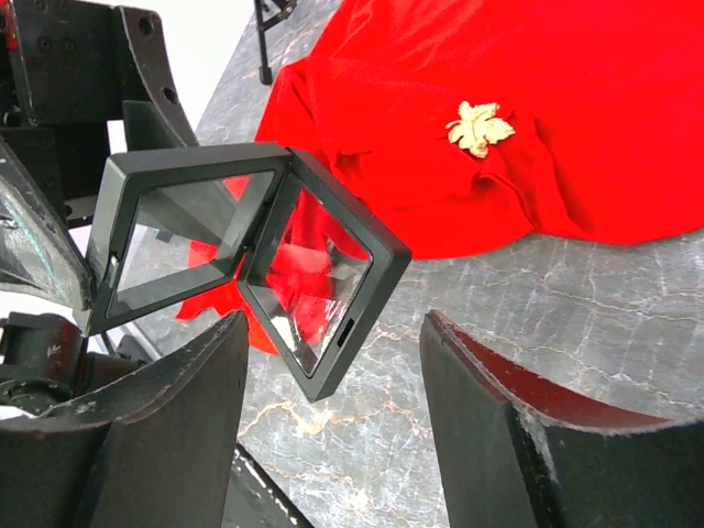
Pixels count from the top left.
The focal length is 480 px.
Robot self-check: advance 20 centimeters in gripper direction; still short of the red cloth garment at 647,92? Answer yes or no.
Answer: no
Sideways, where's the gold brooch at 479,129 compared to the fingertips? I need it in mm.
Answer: right by 92 millimeters
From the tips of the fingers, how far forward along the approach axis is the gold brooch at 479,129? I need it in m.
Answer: 0.180 meters
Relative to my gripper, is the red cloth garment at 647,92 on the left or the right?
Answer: right
